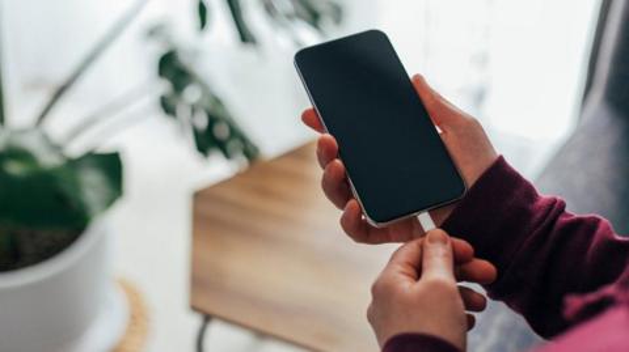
Judging from the image, how far is the smartphone located at (379,127) from the phone frame located at (341,157)?
0.039 m
Of pixel (233,212) and pixel (388,68), which is a longer way from the camera?
pixel (233,212)
Is the smartphone located at (379,127) less than 0.4 m out from the lens? (yes/no)
no
If you stretched a string from pixel (388,68) straight to pixel (607,147), how long would it be?
0.256 m
Does pixel (608,152) or the phone frame sit farther from the camera?
pixel (608,152)
Please report the distance between the lens and pixel (607,147).
1.122 m
I'd like to know the distance between pixel (233,212) and pixel (608,152).
0.347 m
